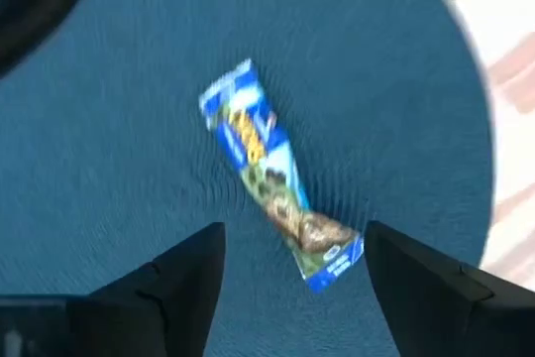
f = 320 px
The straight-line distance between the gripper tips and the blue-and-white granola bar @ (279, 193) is 83mm.
